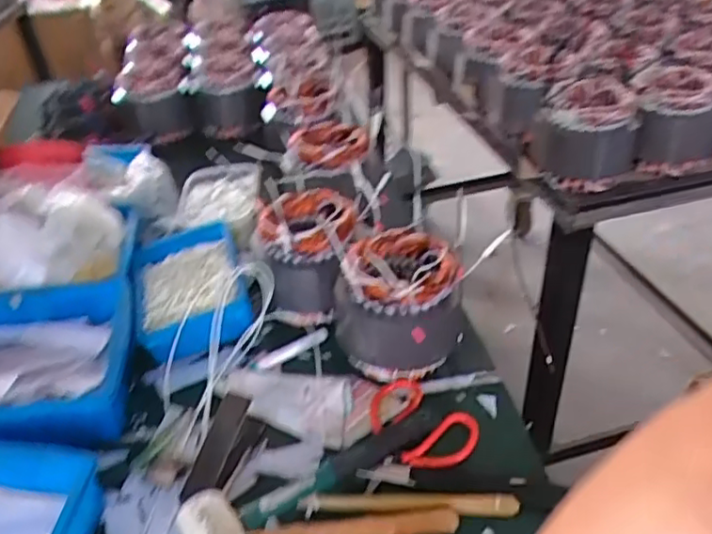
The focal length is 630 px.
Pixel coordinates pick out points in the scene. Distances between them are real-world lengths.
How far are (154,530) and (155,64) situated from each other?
0.910 metres

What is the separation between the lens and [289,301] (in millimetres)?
798

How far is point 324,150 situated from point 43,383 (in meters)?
0.475

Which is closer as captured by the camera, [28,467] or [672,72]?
[28,467]

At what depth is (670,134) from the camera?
946 millimetres

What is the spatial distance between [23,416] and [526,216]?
174.6 centimetres

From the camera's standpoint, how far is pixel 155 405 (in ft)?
2.360

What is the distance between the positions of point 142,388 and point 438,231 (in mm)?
1518

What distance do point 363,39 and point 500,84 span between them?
0.617 meters

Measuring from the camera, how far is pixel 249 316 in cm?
76.7

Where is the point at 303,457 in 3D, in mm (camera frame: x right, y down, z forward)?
(-57, 205, 674)

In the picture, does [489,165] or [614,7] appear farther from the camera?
[489,165]

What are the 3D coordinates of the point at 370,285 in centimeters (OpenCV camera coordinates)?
(1.5, 2.0, 67.7)

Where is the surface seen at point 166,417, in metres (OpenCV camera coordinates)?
(-0.214, 0.171, 0.709)

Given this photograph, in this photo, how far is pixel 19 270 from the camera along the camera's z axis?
0.771 m

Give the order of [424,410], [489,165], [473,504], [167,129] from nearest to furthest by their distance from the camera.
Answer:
[473,504] → [424,410] → [167,129] → [489,165]

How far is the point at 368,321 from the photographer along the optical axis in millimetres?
691

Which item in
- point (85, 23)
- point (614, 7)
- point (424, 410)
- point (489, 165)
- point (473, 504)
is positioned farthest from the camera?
point (489, 165)

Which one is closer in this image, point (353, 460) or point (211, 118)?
point (353, 460)

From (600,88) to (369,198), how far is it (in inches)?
18.57

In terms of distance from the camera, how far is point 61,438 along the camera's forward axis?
2.085ft

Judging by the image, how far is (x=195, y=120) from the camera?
1.134 metres

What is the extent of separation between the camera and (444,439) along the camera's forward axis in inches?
26.59
